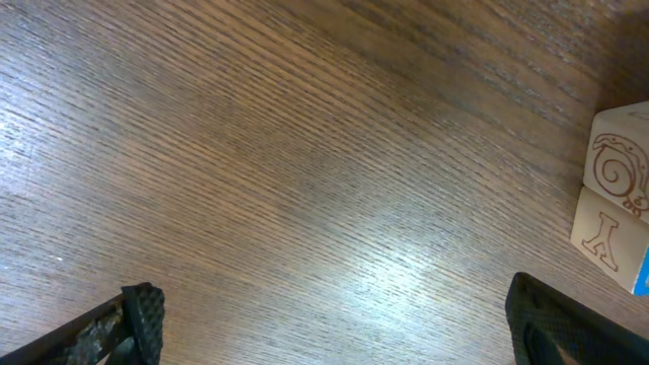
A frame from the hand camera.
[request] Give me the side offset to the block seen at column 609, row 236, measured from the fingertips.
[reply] right: 105 mm
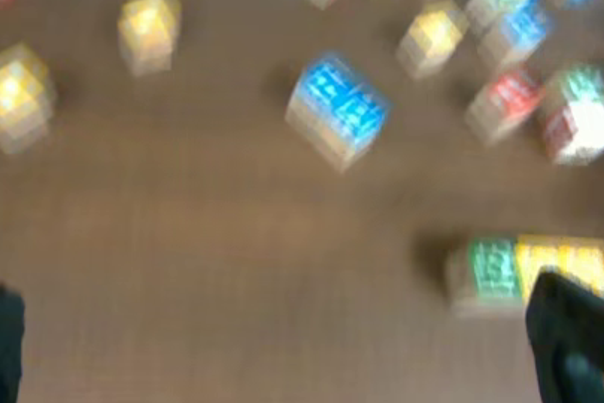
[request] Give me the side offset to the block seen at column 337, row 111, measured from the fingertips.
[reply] right: 54 mm
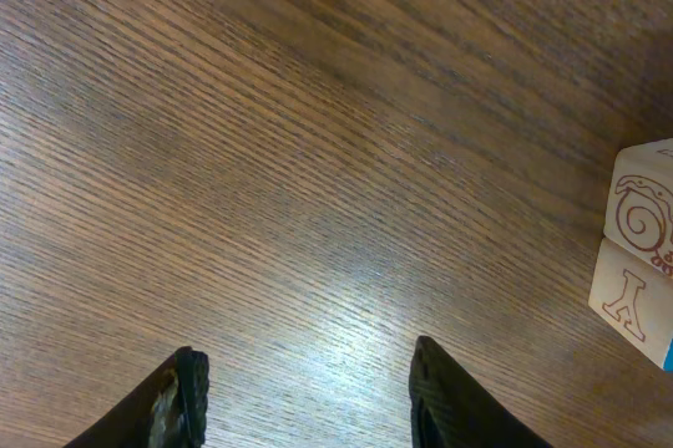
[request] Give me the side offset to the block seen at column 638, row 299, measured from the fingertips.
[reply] right: 104 mm
